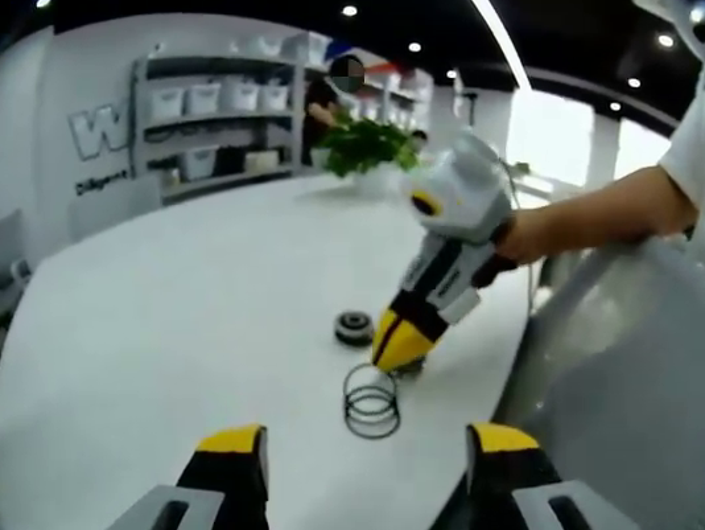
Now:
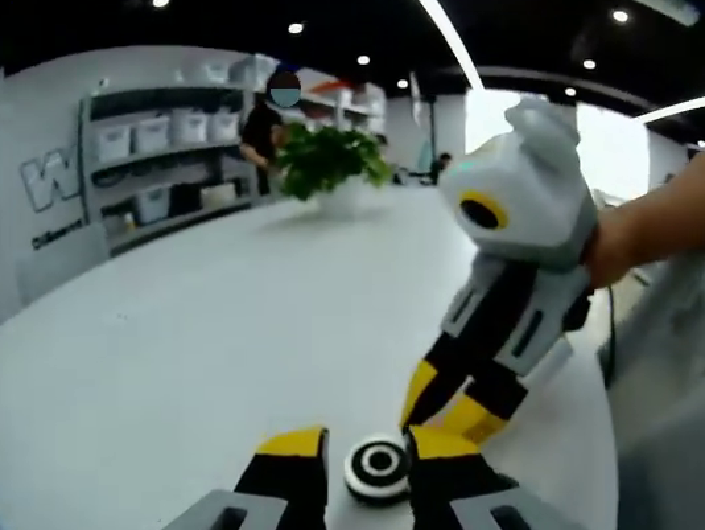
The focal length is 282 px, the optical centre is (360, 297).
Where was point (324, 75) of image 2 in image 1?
[374, 57]
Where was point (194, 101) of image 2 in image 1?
[245, 70]
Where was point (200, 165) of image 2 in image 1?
[247, 131]
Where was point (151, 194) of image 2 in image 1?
[198, 154]
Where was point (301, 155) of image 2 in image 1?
[342, 140]
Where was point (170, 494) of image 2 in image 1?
[230, 336]
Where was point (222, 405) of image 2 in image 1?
[270, 296]
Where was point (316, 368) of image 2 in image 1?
[330, 284]
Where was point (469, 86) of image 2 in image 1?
[516, 85]
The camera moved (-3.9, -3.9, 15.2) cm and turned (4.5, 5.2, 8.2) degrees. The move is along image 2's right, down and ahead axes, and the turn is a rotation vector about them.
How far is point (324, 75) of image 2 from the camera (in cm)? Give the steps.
In image 1: (374, 57)
Lens distortion: too large to triangulate
Estimated depth ≈ 312.7 cm
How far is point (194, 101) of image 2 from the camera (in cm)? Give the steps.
In image 1: (245, 70)
Lens distortion: too large to triangulate
Estimated depth ≈ 170.7 cm
